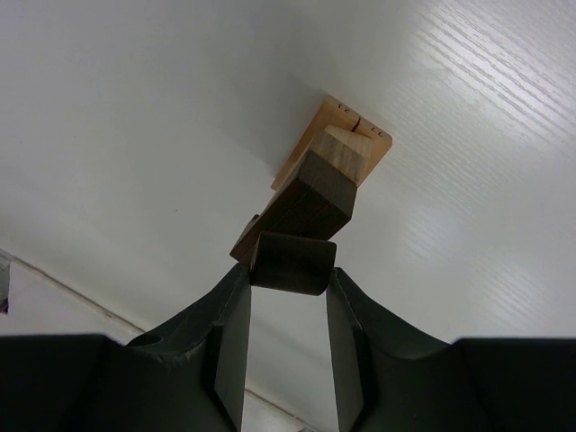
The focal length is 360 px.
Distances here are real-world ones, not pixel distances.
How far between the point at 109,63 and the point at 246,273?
0.21 meters

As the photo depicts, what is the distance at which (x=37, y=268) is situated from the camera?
407 millimetres

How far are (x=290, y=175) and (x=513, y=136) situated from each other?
0.14 metres

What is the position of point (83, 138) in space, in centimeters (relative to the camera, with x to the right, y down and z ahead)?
(-17.3, -6.7, 28.7)

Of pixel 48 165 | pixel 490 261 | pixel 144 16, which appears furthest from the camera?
pixel 48 165

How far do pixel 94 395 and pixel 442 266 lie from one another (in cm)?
27.3

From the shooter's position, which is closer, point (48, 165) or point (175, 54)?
point (175, 54)

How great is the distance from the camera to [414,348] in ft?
0.21

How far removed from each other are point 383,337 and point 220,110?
8.35 inches

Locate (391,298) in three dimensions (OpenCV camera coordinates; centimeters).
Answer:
(8.4, 6.7, 30.4)

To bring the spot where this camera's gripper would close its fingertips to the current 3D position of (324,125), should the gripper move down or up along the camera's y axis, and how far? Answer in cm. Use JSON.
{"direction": "up", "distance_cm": 8.1}

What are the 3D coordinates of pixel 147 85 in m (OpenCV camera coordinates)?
(-0.104, -0.095, 0.248)

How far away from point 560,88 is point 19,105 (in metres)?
0.38

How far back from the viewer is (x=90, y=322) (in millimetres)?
437

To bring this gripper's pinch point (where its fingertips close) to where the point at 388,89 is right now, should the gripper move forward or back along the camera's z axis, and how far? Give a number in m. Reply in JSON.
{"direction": "forward", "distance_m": 0.064}

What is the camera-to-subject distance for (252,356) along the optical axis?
403mm

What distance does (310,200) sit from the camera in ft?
0.49

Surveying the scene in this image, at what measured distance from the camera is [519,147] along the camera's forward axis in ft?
0.70

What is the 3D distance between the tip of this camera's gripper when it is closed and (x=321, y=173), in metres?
0.04

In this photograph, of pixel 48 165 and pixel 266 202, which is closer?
pixel 266 202

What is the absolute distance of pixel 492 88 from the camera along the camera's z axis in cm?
19.9

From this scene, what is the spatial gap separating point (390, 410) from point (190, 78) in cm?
23.5

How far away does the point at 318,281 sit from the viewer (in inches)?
5.36

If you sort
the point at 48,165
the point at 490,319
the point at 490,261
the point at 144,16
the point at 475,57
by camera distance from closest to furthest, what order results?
the point at 475,57, the point at 144,16, the point at 490,261, the point at 490,319, the point at 48,165

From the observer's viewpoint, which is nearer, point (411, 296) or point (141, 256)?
point (411, 296)

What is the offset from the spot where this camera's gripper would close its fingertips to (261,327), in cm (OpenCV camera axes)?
(-3.2, 9.0, 22.0)

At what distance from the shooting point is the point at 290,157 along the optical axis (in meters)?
0.24
